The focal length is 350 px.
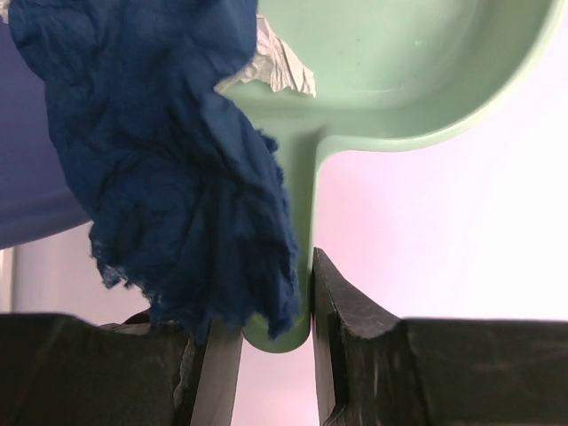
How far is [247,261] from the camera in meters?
0.073

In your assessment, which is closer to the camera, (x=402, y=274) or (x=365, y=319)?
(x=365, y=319)

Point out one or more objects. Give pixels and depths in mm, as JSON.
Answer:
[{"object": "mint dustpan", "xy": [302, 214], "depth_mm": 112}]

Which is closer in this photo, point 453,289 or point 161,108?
point 161,108

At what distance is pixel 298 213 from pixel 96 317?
12.19 inches

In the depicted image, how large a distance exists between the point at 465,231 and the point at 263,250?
0.967 feet

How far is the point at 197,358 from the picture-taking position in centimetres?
6.4

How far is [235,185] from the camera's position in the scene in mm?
70

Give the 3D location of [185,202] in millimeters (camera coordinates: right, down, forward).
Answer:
(-21, -2, 70)

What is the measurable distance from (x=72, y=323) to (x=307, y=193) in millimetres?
82

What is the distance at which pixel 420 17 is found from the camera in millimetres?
110

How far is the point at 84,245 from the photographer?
33.0 cm

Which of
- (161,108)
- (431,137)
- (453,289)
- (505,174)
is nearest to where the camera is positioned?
(161,108)

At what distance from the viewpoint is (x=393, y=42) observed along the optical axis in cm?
11.1

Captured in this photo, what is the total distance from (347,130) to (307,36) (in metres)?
0.036

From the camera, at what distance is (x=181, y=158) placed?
0.070 metres

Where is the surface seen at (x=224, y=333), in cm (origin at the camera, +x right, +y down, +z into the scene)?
(-1.6, 3.0, 8.6)

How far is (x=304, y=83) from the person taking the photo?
113mm
